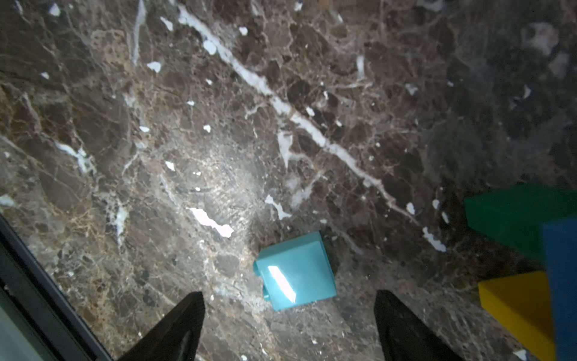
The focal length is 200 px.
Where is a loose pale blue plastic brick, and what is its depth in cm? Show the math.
Pixel: (295, 270)
Edge pixels: (263, 283), (329, 262)
Apparent span = √((329 - 263)² + (283 - 262)²) = 69 px
Actual span ≈ 3.9 cm
Depth = focal length · actual span / apparent span = 200 · 3.9 / 69 = 11.3 cm
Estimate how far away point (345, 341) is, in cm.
13.5
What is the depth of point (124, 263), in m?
0.146
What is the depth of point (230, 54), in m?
0.114
